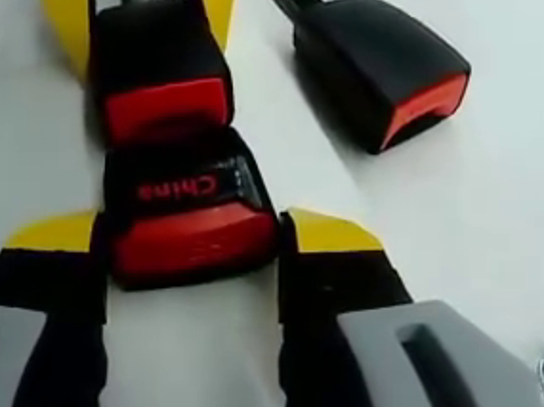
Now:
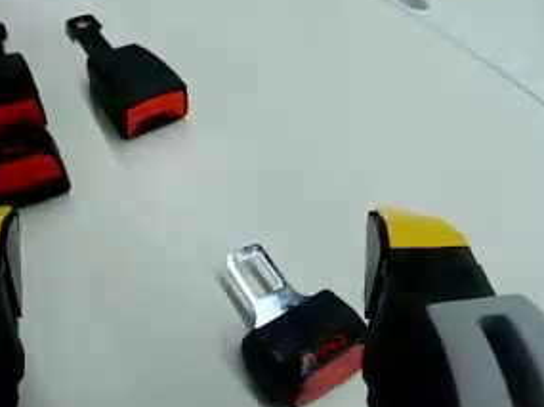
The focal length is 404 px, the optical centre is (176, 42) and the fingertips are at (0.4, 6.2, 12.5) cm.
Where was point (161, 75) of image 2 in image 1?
[434, 50]
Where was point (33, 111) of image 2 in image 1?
[215, 102]
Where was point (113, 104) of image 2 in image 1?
[363, 98]
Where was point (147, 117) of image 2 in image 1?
[413, 118]
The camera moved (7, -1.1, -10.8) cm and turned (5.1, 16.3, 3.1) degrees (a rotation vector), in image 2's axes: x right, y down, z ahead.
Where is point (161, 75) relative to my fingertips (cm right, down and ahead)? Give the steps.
Match in image 1: (434, 50)
Lens distortion: too large to triangulate
Depth ≈ 26.6 cm
Right of the camera = (x - centre x) × depth / focal length = (161 - 176) × 26.6 / 404 = -1.0 cm
Down from the camera = (y - centre y) × depth / focal length = (75 - 42) × 26.6 / 404 = 2.2 cm
From the fingertips = (right, down, depth) - fingertips = (-1.0, 2.2, 26.6) - (0.4, 6.2, 12.5) = (-1.4, -4.0, 14.1) cm
If I closed now, would that point be between the fingertips? no
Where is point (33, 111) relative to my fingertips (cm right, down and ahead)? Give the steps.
Match in image 1: (215, 102)
Lens distortion: too large to triangulate
Depth ≈ 24.2 cm
Right of the camera ≈ -9.0 cm
Down from the camera ≈ 4.4 cm
From the fingertips = (right, down, depth) - fingertips = (-9.0, 4.4, 24.2) - (0.4, 6.2, 12.5) = (-9.4, -1.8, 11.7) cm
If I closed now, would that point be between the fingertips? no
